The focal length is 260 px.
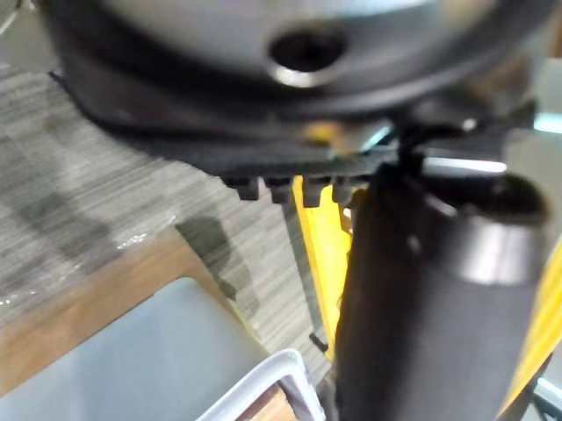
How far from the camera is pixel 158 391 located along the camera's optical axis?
37.3cm

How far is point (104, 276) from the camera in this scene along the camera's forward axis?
63.6 cm

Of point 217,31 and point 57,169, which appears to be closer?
point 217,31

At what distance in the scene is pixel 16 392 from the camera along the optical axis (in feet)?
1.490

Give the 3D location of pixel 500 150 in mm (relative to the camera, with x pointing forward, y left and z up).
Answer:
(48, -39, 14)

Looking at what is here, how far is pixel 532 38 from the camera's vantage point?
0.038 m

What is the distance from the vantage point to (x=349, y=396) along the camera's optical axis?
0.223 feet

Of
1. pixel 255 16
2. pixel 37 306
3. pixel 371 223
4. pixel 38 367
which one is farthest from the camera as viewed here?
pixel 37 306

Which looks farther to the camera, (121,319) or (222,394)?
(121,319)

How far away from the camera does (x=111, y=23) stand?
0.125 feet

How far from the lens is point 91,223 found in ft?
2.180

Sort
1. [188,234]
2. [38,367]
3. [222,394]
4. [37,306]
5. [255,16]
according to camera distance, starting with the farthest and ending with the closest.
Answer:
[188,234] > [37,306] > [38,367] > [222,394] > [255,16]

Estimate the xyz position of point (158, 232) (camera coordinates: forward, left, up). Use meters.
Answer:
(0.722, 0.368, -0.022)

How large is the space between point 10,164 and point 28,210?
0.106 metres

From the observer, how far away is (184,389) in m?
0.362

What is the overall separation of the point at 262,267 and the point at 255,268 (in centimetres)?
3.7

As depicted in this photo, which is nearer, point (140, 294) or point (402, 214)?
point (402, 214)

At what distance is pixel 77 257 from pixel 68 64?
82.7 cm

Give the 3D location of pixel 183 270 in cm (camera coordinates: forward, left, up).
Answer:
(58.7, 24.4, -10.2)

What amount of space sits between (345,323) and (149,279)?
0.626 meters

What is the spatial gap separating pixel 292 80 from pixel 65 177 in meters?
0.756

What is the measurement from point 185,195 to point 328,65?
0.814 metres

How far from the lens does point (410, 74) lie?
41mm
